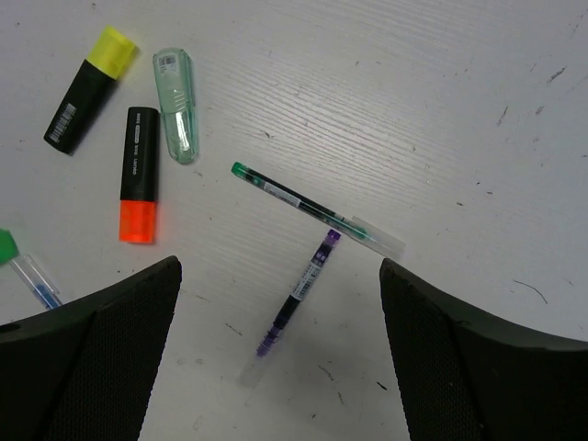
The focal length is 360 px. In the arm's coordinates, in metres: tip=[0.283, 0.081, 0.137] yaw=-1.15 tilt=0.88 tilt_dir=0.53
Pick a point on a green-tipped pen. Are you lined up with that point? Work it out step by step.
Green-tipped pen: at (317, 209)
Going straight down, the gripper lands at: (306, 246)
Error right in the image: about 0.008 m
Error up in the image: about 0.027 m
Image right, in the arm's axes = (cos(yaw), sin(yaw)) = (cos(-1.15), sin(-1.15)) = (0.408, -0.913)
Image up, in the arm's axes = (-sin(yaw), cos(yaw)) = (0.913, 0.408)
Move = error right * image right + error up * image up = 0.008 * (0.408, -0.913) + 0.027 * (0.913, 0.408) = (0.028, 0.004) m
New position = tip + move = (0.283, 0.081) + (0.028, 0.004) = (0.311, 0.085) m
Distance to move = sqrt(0.028^2 + 0.004^2) = 0.028 m
Lined up (within 0.02 m)? 0.028 >= 0.02, so no
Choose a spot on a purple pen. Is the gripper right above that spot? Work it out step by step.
Purple pen: at (299, 299)
Going straight down, the gripper lands at: (306, 246)
Error right in the image: about -0.005 m
Error up in the image: about -0.040 m
Image right, in the arm's axes = (cos(yaw), sin(yaw)) = (cos(-1.15), sin(-1.15)) = (0.408, -0.913)
Image up, in the arm's axes = (-sin(yaw), cos(yaw)) = (0.913, 0.408)
Move = error right * image right + error up * image up = -0.005 * (0.408, -0.913) + (-0.040) * (0.913, 0.408) = (-0.039, -0.012) m
New position = tip + move = (0.283, 0.081) + (-0.039, -0.012) = (0.244, 0.069) m
Distance to move = sqrt((-0.039)^2 + (-0.012)^2) = 0.041 m
Lined up (within 0.02 m)? 0.041 >= 0.02, so no
